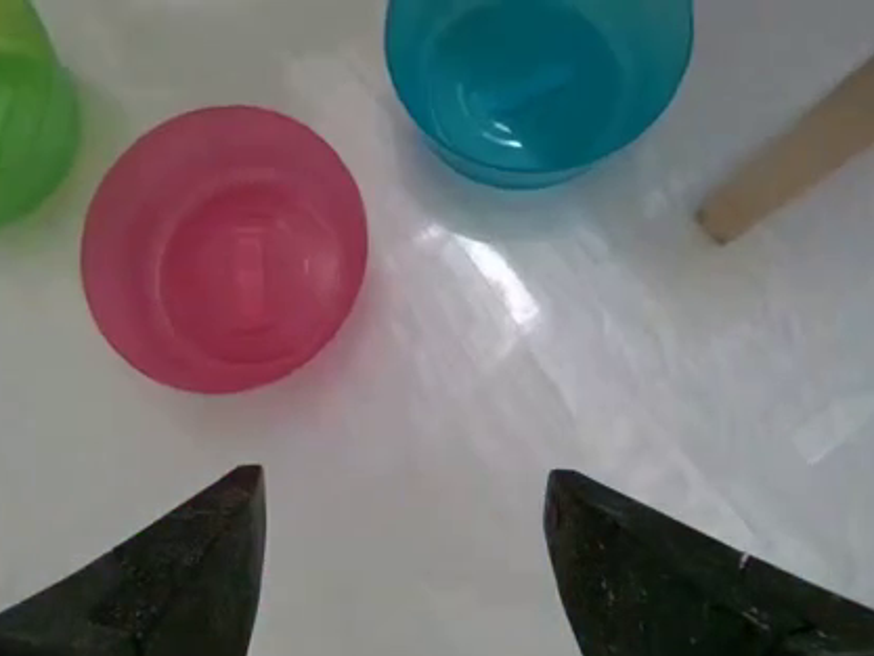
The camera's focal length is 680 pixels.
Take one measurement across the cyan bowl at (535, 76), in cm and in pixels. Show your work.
Physical size ≈ 11.3 cm
Edge pixels: (397, 95), (675, 95)
Size in the image = 675 - 397 = 278 px
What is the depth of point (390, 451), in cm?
31.9
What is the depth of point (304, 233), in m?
0.33
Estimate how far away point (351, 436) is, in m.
0.32
